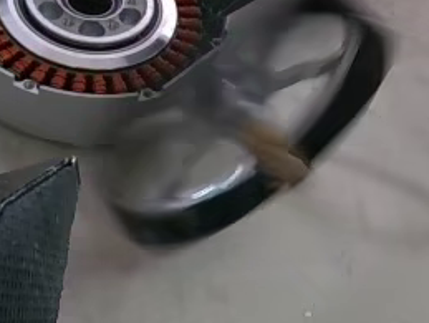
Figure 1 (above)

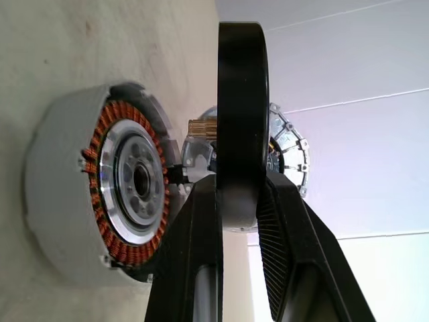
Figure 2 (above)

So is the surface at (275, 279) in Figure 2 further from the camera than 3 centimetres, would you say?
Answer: yes
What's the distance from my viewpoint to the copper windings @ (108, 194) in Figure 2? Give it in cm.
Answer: The copper windings @ (108, 194) in Figure 2 lies at roughly 11.1 centimetres from the camera.
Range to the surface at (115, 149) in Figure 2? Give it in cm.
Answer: The distance between the camera and the surface at (115, 149) in Figure 2 comes out to 12.1 centimetres.
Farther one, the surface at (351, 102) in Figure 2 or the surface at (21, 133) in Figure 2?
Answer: Comparing the surface at (351, 102) in Figure 2 with the surface at (21, 133) in Figure 2, the object at greater depth is the surface at (351, 102) in Figure 2.
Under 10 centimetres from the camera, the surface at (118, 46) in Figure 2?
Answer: no
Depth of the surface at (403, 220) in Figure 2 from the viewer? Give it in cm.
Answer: In camera coordinates, the surface at (403, 220) in Figure 2 has a depth of 59.2 centimetres.
